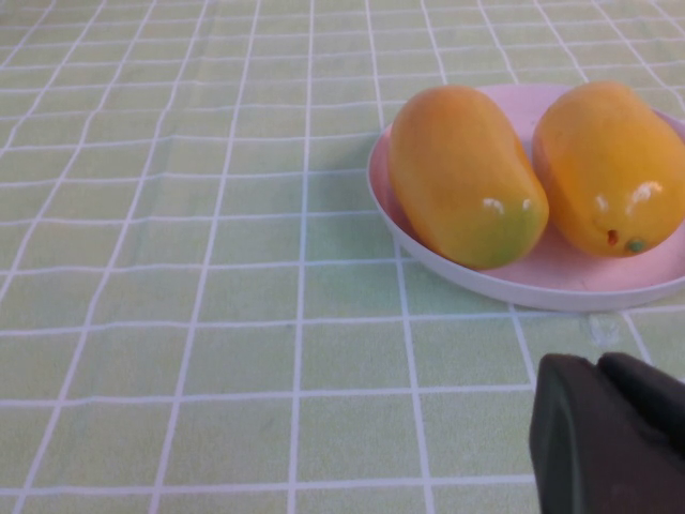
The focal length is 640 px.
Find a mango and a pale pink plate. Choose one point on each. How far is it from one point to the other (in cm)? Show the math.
Mango: at (469, 193), depth ≈ 27.2 cm
Pale pink plate: at (558, 277), depth ≈ 30.2 cm
Difference in the image plane ≈ 5.9 cm
Depth difference = 30.2 - 27.2 = 3.0 cm
Distance = √(difference in the image plane² + depth difference²) = √(5.9² + 3.0²) = 6.6 cm
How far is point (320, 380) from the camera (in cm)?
26.7
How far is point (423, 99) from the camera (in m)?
0.317
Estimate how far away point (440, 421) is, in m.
0.249
